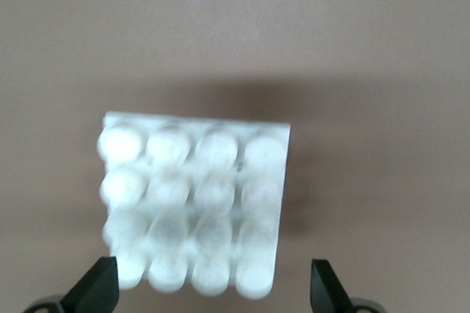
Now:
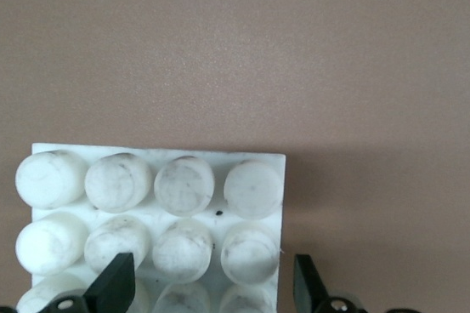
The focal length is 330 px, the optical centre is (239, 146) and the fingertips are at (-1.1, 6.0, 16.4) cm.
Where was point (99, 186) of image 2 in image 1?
[157, 152]
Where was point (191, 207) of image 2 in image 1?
[221, 167]
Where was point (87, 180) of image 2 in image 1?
[149, 147]
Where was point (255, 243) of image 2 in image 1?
[265, 193]
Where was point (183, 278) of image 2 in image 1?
[214, 214]
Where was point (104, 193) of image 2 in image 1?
[161, 156]
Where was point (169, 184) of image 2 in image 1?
[205, 152]
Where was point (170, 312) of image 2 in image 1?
[206, 237]
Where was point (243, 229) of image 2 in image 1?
[257, 182]
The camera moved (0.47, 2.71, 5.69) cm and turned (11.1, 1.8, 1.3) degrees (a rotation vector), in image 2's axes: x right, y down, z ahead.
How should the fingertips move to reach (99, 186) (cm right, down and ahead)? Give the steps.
Match in image 1: (157, 152)
Lens distortion: small
Corrected for the turn = (157, 152) rotated by (-11.1, -1.8, -1.3) degrees = (145, 219)
Disparity in x = 145 - 99 = 46 px
Pixels from centre = 145 - 239 = -94 px
Depth = (focal length × move right - pixels from centre × move ahead) / disparity = (330 × 0.47 - (-94) × 5.69) / 46 = (155.1 - (-534.86)) / 46 = 689.96 / 46 = 15.0 cm
Right of the camera = (x - centre x) × depth / focal length = (99 - 239) × 15.0 / 330 = -6.4 cm
Down from the camera = (y - centre y) × depth / focal length = (186 - 146) × 15.0 / 330 = 1.8 cm
From the fingertips = (right, down, depth) - fingertips = (-6.4, 1.8, 15.0) - (-1.1, 6.0, 16.4) = (-5.3, -4.2, -1.4) cm
Between the fingers? no
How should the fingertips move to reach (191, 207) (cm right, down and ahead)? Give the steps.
Match in image 1: (221, 167)
Lens distortion: small
Corrected for the turn = (221, 167) rotated by (-11.1, -1.8, -1.3) degrees = (211, 233)
Disparity in y = 233 - 207 = 26 px
Pixels from centre = 233 - 146 = 87 px
Depth = (focal length × move down - pixels from centre × move ahead) / disparity = (330 × 2.71 - 87 × 5.69) / 26 = (894.3 - 495.03) / 26 = 399.27 / 26 = 15.4 cm
Right of the camera = (x - centre x) × depth / focal length = (191 - 239) × 15.4 / 330 = -2.2 cm
Down from the camera = (y - centre y) × depth / focal length = (207 - 146) × 15.4 / 330 = 2.8 cm
From the fingertips = (right, down, depth) - fingertips = (-2.2, 2.8, 15.4) - (-1.1, 6.0, 16.4) = (-1.1, -3.2, -1.0) cm
Between the fingers? no
